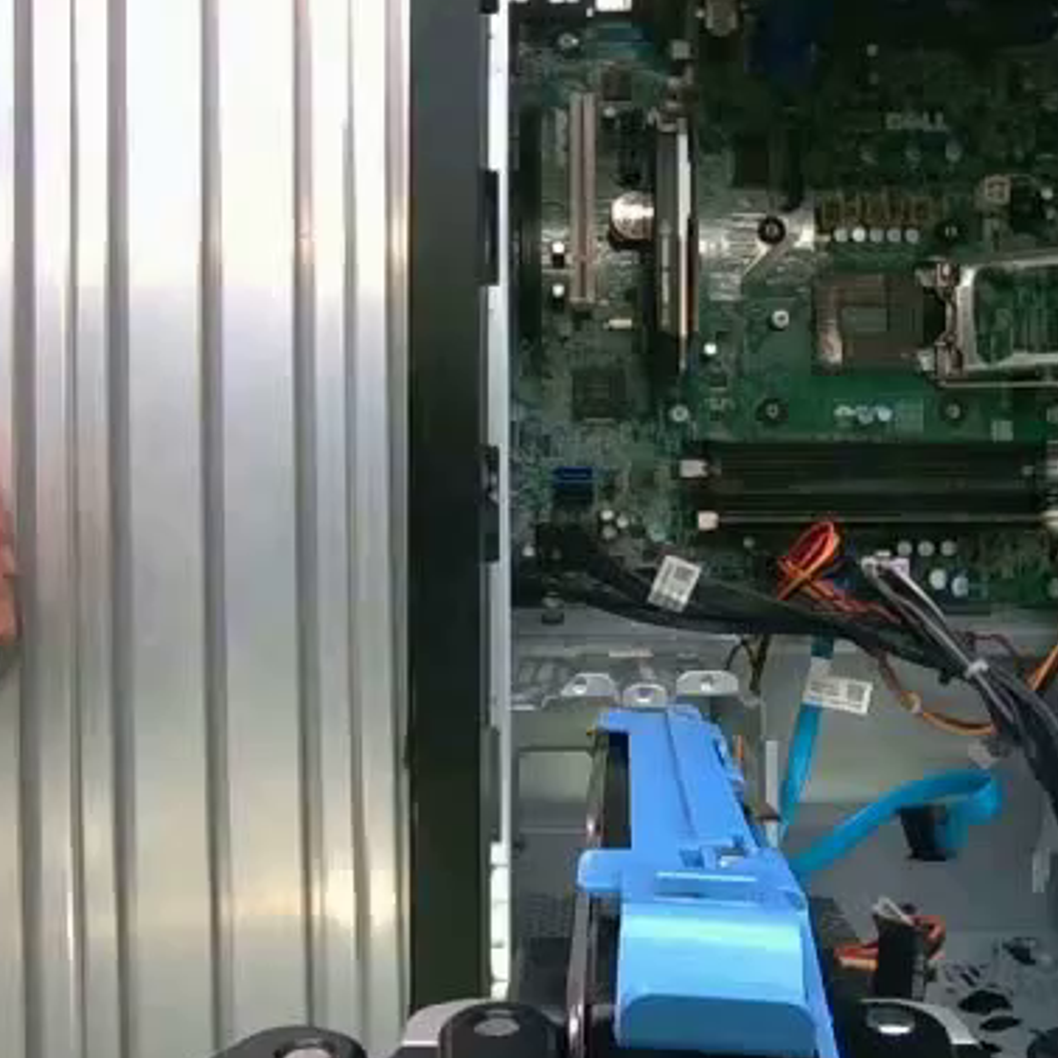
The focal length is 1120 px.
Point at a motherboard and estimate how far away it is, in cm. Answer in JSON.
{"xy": [798, 301], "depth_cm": 46.2}
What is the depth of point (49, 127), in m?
0.47
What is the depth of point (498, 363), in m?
0.31
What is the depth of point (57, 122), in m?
0.47
